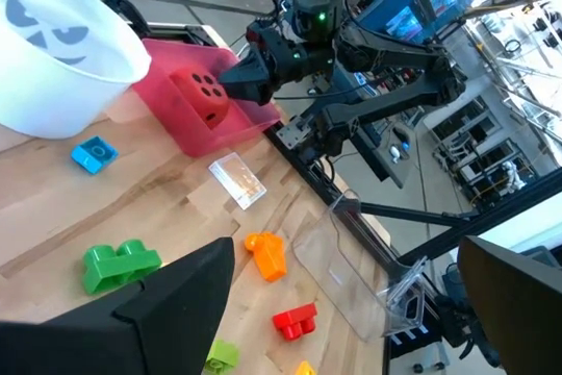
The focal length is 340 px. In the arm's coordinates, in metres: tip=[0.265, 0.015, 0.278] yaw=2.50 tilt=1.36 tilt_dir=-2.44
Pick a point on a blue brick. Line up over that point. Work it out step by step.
Blue brick: pixel (94, 154)
Going straight down, the gripper lands: below the image
Gap right in the image: about -0.098 m
Gap up in the image: about 0.249 m
Image right, in the arm's axes = (cos(yaw), sin(yaw)) = (cos(2.50), sin(2.50)) = (-0.801, 0.598)
Image up, in the arm's axes = (-sin(yaw), cos(yaw)) = (-0.598, -0.801)
Move = gap right * image right + gap up * image up = -0.098 * (-0.801, 0.598) + 0.249 * (-0.598, -0.801) = (-0.070, -0.258) m
New position = tip + move = (0.265, 0.015) + (-0.070, -0.258) = (0.195, -0.243) m
Length of the move = sqrt((-0.070)^2 + (-0.258)^2) = 0.267 m
Already lined up (within 0.02 m)? 0.267 >= 0.02, so no
